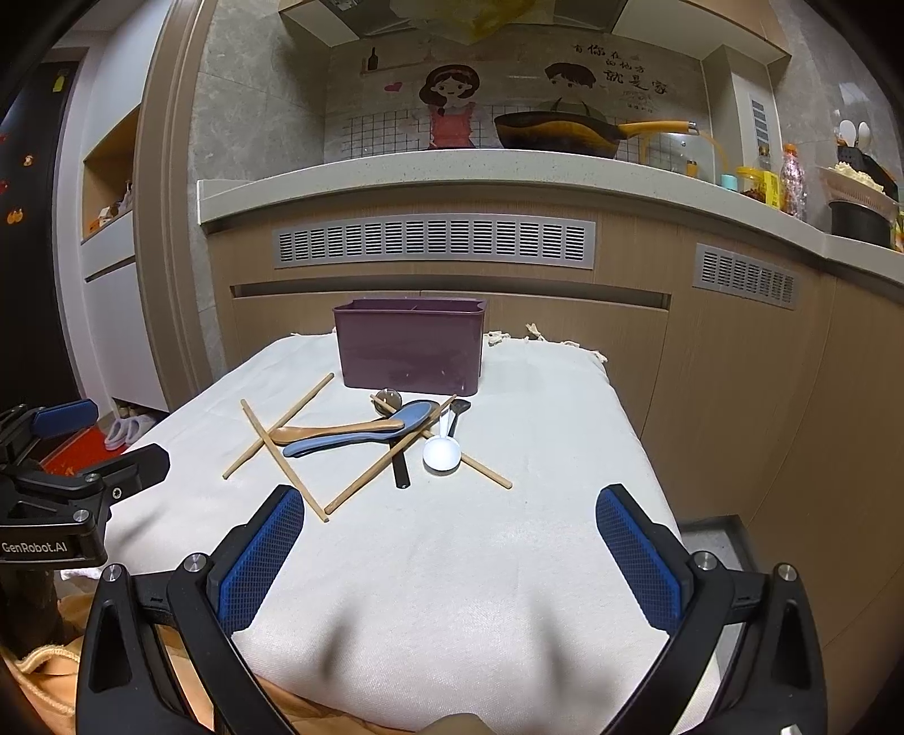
To reach the small white spoon at <440, 450>, the wooden spoon at <283, 435> would have to move horizontally in the image, toward the right.
The wooden spoon at <283, 435> is offset from the blue spoon at <416, 411>, in the camera's directions, by 14 cm to the left, 3 cm down and 2 cm back.
From the small white spoon at <440, 450>, the spot where the purple utensil caddy at <416, 345> is lies, in the camera's frame, 3 cm to the left, 10 cm up and 10 cm forward.
